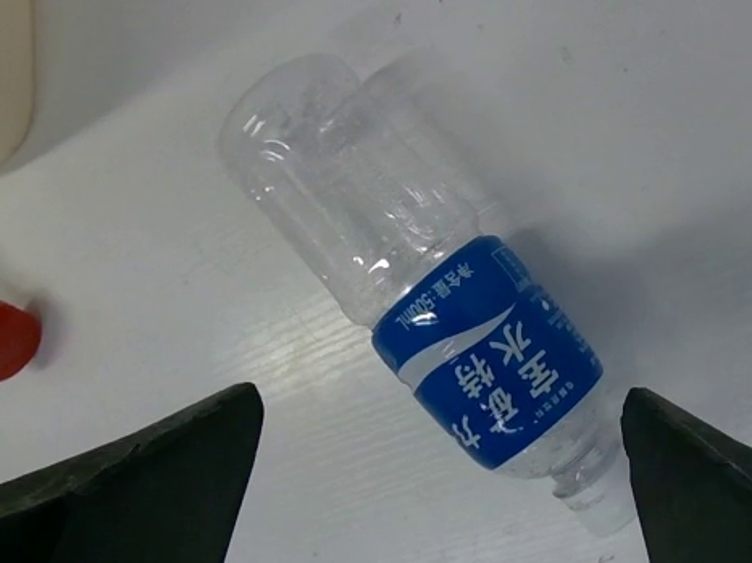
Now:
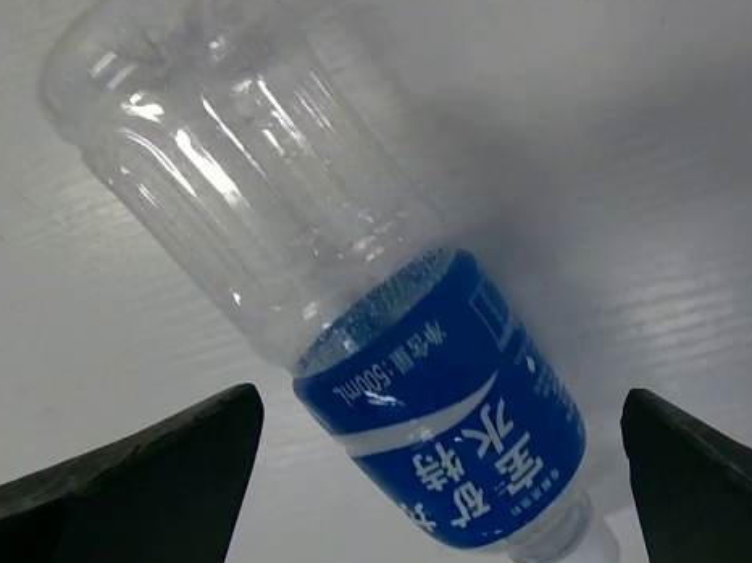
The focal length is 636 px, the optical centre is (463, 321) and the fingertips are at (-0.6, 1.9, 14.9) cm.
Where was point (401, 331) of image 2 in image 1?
[441, 270]
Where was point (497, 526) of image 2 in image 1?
[526, 428]
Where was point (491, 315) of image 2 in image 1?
[509, 266]
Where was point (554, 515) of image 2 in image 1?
[578, 434]
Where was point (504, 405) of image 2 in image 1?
[522, 326]
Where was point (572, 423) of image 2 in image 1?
[585, 354]
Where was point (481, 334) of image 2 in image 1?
[502, 276]
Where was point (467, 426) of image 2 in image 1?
[493, 339]
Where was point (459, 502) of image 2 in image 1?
[493, 406]
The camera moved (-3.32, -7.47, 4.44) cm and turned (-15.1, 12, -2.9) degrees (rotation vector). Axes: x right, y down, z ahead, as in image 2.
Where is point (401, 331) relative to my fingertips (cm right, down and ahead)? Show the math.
In image 1: (441, 270)
Lens distortion: small
Without the rotation = (441, 270) rotated by (15.1, -12, 2.9) degrees = (306, 84)
Shift in y = 84 - 331 = -247 px
Pixels from centre = 84 - 321 = -237 px
Depth = (focal length * move down - pixels from centre * move ahead) / shift = (636 * (-7.47) - (-237) * 4.44) / (-247) = (-4750.92 - (-1052.28)) / (-247) = -3698.64 / (-247) = 15.0 cm
Right of the camera = (x - centre x) * depth / focal length = (401 - 463) * 15.0 / 636 = -1.5 cm
Down from the camera = (y - centre y) * depth / focal length = (331 - 321) * 15.0 / 636 = 0.2 cm
From the fingertips = (right, down, depth) - fingertips = (-1.5, 0.2, 15.0) - (-0.6, 1.9, 14.9) = (-0.9, -1.7, 0.1) cm
Would the fingertips close on that exact spot? maybe
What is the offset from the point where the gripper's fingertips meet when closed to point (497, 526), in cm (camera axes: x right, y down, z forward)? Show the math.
In image 1: (526, 428)
Lens distortion: small
Without the rotation = (526, 428) rotated by (15.1, -12, 2.9) degrees = (390, 258)
Shift in y = 258 - 526 = -268 px
Pixels from centre = 258 - 321 = -63 px
Depth = (focal length * move down - pixels from centre * move ahead) / shift = (636 * (-7.47) - (-63) * 4.44) / (-268) = (-4750.92 - (-279.72)) / (-268) = -4471.2 / (-268) = 16.7 cm
Right of the camera = (x - centre x) * depth / focal length = (497 - 463) * 16.7 / 636 = 0.9 cm
Down from the camera = (y - centre y) * depth / focal length = (526 - 321) * 16.7 / 636 = 5.4 cm
From the fingertips = (right, down, depth) - fingertips = (0.9, 5.4, 16.7) - (-0.6, 1.9, 14.9) = (1.5, 3.5, 1.8) cm
Would the fingertips close on that exact spot? no
